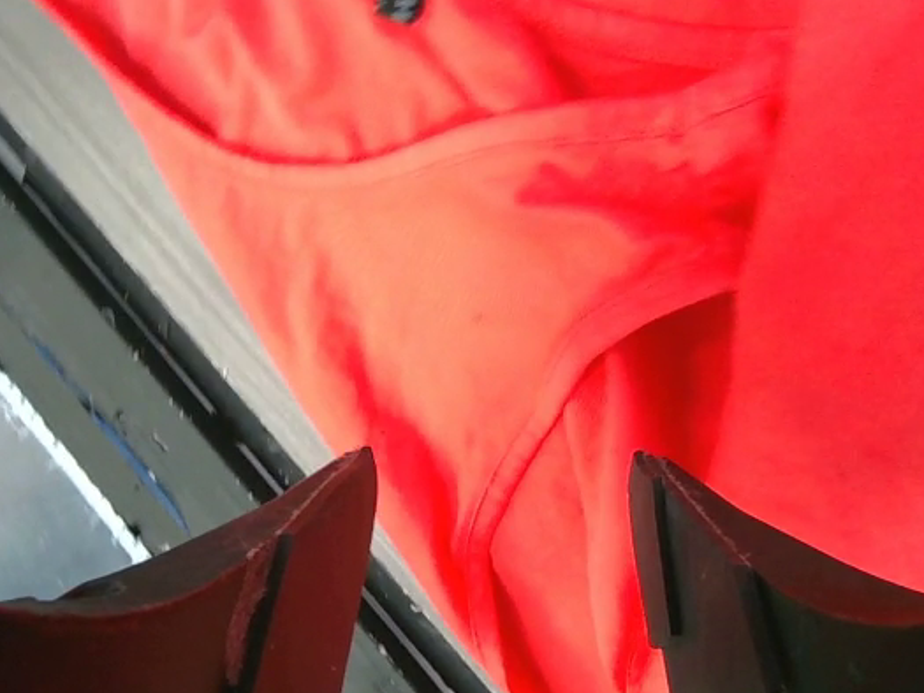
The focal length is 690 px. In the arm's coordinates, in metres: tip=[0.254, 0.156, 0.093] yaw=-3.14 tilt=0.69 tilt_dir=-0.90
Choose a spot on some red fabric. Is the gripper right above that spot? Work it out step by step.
Red fabric: at (738, 222)
Where the gripper would land: (601, 386)
Offset right in the picture ≈ 0.034 m
Offset up in the picture ≈ 0.049 m
Picture right, in the arm's axes = (cos(yaw), sin(yaw)) = (cos(-3.14), sin(-3.14)) = (-1.000, -0.002)
Picture up, in the arm's axes = (-sin(yaw), cos(yaw)) = (0.002, -1.000)
Move = offset right × picture right + offset up × picture up = 0.034 × (-1.000, -0.002) + 0.049 × (0.002, -1.000) = (-0.034, -0.049) m
Goal = tip + move = (0.254, 0.156) + (-0.034, -0.049) = (0.220, 0.107) m
Length of the move = √((-0.034)² + (-0.049)²) = 0.060 m
Lined up (within 0.02 m)? 0.060 ≥ 0.02, so no
